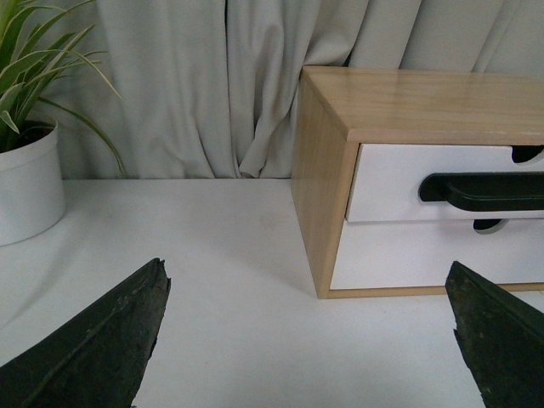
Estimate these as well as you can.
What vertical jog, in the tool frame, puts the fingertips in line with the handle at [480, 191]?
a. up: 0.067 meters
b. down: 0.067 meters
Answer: b. down: 0.067 meters
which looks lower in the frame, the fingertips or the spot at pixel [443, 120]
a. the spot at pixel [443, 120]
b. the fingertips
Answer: b. the fingertips
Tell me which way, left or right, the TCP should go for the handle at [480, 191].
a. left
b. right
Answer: b. right
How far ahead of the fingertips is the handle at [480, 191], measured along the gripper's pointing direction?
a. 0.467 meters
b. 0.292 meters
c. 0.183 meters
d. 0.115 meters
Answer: c. 0.183 meters
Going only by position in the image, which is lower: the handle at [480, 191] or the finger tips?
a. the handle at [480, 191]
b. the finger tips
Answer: b. the finger tips
